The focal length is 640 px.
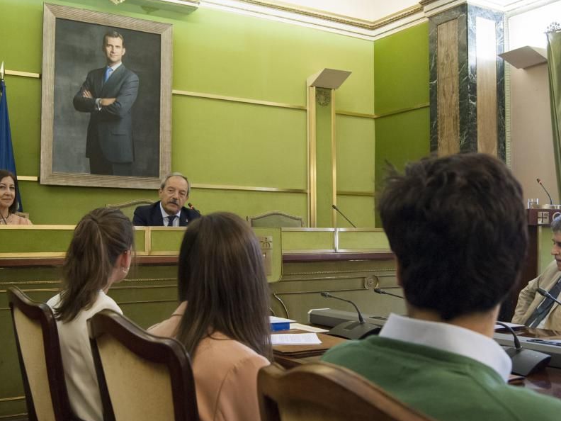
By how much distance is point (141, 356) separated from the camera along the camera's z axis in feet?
3.43

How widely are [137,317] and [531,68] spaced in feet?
15.9

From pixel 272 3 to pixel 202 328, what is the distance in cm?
644

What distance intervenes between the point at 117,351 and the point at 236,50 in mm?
6264

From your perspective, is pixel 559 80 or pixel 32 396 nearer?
pixel 32 396

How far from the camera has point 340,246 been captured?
463 cm

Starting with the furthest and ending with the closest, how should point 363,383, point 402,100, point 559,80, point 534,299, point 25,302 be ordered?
point 402,100
point 559,80
point 534,299
point 25,302
point 363,383

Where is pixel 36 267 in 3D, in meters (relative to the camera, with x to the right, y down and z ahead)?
(-1.32, 0.31, 3.46)

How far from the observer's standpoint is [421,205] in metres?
0.82

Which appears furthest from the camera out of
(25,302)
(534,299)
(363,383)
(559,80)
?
(559,80)

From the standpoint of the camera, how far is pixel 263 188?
23.4 feet

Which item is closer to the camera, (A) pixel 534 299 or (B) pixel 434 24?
(A) pixel 534 299

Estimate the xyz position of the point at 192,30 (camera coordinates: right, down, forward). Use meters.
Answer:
(-0.94, -1.92, 6.83)

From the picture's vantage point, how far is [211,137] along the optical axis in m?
6.90

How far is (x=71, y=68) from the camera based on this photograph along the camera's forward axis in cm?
612

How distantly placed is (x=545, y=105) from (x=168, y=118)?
3.81 meters

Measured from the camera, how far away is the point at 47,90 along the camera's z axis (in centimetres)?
601

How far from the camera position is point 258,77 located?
283 inches

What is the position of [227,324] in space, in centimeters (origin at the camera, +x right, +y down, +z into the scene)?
(-11, 24, 133)

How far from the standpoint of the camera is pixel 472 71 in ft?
21.0

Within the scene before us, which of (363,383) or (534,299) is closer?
(363,383)

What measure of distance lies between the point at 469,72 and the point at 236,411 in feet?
19.1

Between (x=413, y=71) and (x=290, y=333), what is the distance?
5.70m
